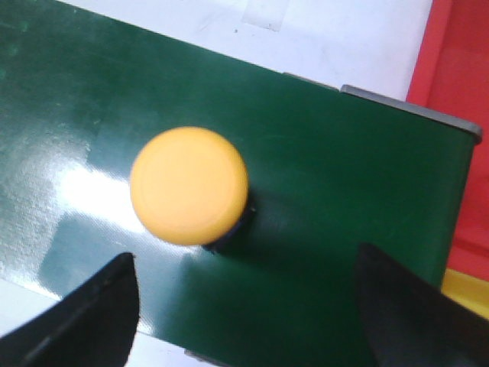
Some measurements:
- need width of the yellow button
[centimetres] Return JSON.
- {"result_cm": 3.4}
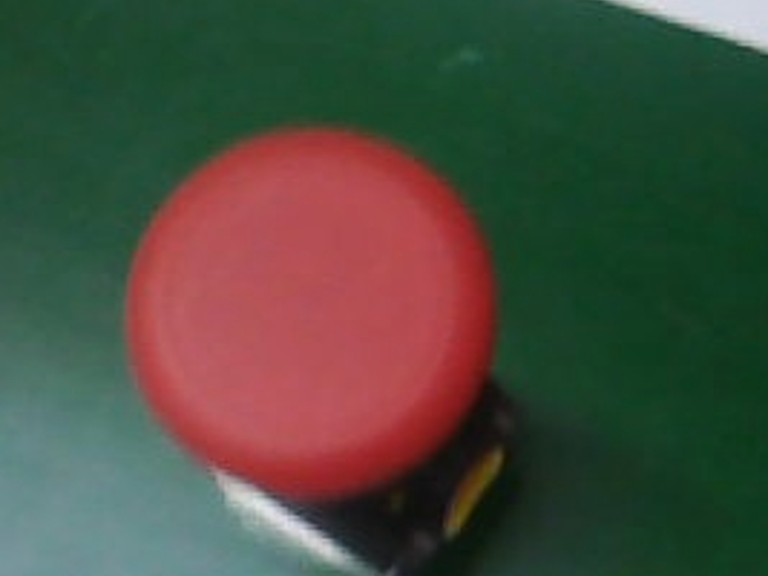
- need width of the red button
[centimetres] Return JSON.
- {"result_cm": 3.7}
